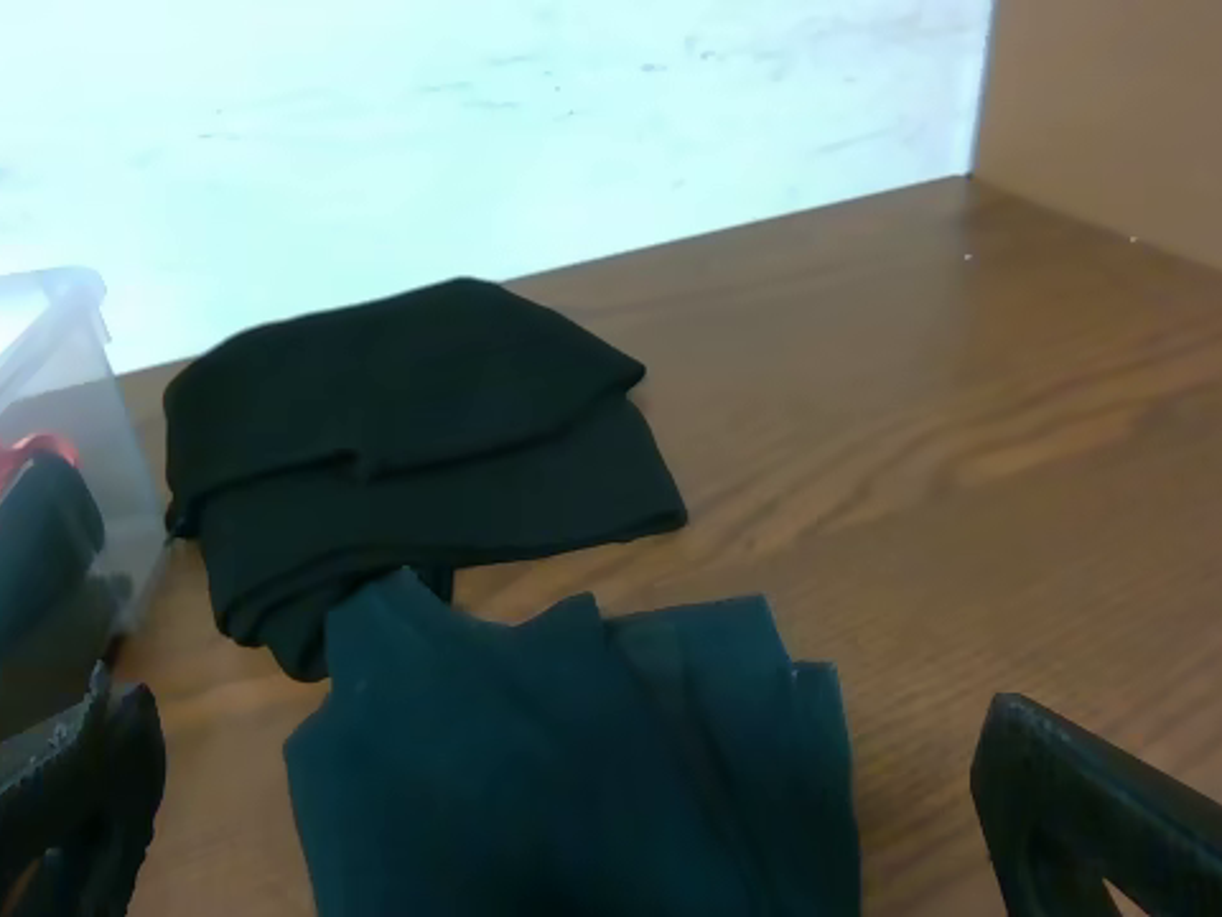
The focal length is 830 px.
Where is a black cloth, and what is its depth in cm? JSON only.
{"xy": [408, 434], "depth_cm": 37.5}
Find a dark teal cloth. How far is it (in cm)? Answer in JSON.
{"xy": [574, 767], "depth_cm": 23.5}
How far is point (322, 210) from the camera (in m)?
0.53
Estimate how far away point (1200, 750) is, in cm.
23.8
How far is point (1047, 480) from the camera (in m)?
0.35
